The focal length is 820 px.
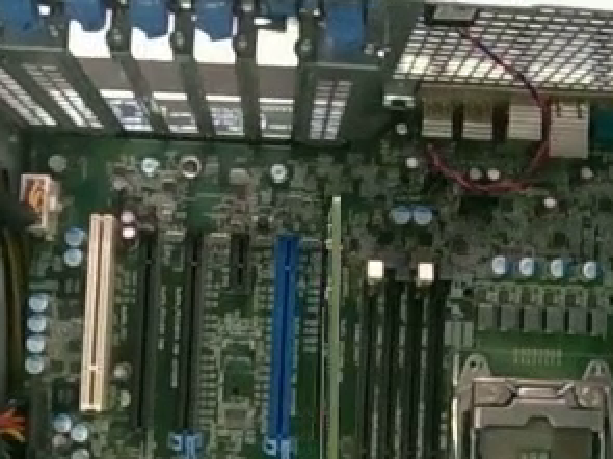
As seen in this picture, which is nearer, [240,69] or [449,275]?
[240,69]

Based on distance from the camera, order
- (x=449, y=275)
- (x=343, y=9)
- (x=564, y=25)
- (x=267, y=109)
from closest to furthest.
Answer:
1. (x=343, y=9)
2. (x=564, y=25)
3. (x=267, y=109)
4. (x=449, y=275)

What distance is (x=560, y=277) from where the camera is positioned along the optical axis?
368 mm

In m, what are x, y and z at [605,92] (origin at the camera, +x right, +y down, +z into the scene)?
(0.125, -0.056, 0.350)

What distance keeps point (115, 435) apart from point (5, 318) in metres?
0.071

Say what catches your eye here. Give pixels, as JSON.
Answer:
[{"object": "ram", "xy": [331, 412]}]

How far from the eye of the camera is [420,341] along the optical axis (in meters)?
0.367

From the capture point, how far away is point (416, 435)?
36.1cm

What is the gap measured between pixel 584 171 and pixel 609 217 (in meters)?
0.027

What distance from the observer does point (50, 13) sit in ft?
0.879

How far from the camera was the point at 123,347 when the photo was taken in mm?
362

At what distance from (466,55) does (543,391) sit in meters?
0.153

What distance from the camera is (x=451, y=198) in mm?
378

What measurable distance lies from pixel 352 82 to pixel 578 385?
178 millimetres

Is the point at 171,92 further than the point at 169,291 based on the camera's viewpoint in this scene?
No

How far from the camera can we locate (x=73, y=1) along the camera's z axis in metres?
0.255

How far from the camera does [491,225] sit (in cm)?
37.7

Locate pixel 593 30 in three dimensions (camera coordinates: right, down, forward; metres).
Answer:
(0.097, -0.067, 0.287)
